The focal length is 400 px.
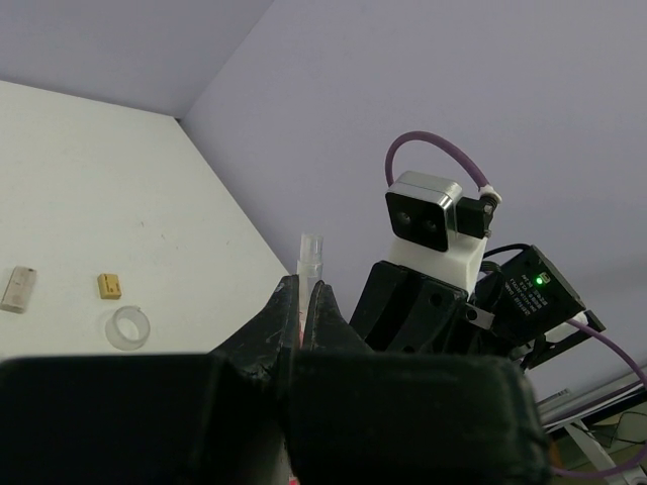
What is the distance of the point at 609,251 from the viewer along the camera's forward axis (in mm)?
669

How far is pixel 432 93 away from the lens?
0.749 meters

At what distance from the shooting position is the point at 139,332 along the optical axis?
48.9 centimetres

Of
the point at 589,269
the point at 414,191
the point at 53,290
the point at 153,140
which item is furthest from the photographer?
the point at 153,140

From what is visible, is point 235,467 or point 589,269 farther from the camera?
point 589,269

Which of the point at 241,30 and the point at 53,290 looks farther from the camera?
the point at 241,30

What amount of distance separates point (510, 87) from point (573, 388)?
22.19 inches

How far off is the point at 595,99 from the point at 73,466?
81.5cm

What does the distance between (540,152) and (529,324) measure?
533mm

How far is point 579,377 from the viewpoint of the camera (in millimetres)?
724

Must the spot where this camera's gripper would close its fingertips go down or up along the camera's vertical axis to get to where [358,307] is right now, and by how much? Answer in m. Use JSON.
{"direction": "down", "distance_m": 0.021}

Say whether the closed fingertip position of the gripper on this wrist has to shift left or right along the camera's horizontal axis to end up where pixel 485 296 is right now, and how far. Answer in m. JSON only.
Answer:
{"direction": "right", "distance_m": 0.123}

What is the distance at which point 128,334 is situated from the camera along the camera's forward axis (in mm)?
479

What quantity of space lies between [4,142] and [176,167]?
1.011 feet

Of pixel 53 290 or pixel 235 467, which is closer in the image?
pixel 235 467

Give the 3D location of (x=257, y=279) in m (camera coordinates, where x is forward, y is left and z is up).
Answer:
(0.774, 0.129, -0.064)

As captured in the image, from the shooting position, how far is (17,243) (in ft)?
1.515

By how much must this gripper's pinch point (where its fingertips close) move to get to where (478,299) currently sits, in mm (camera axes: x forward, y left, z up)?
(139, -119, -22)

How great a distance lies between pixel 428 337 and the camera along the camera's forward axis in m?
0.215

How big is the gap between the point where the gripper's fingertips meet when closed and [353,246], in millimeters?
708

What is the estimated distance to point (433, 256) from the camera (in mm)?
245

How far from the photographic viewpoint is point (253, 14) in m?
0.838

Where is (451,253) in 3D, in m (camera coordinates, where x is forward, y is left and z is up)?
(0.241, -0.078, -0.004)

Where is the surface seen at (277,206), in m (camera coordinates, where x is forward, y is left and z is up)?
(0.911, 0.105, 0.091)

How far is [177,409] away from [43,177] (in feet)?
2.130

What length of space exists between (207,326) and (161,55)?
1.782ft

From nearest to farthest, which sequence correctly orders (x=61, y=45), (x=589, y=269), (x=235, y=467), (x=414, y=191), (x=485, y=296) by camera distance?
(x=235, y=467) < (x=414, y=191) < (x=485, y=296) < (x=61, y=45) < (x=589, y=269)
